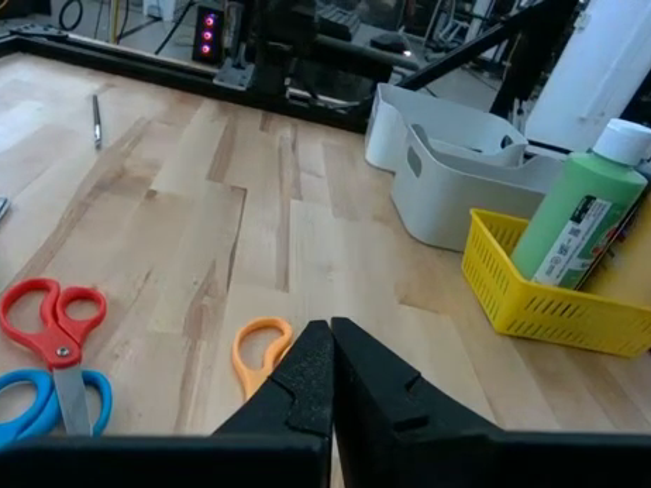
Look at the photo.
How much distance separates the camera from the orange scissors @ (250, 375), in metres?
Its depth is about 0.252 metres.
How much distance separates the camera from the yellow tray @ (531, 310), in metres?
Its depth is about 0.330 metres.
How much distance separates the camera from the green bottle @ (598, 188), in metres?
Its depth is about 0.288 metres.
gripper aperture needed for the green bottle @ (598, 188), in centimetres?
I'd estimate 4.7 centimetres.
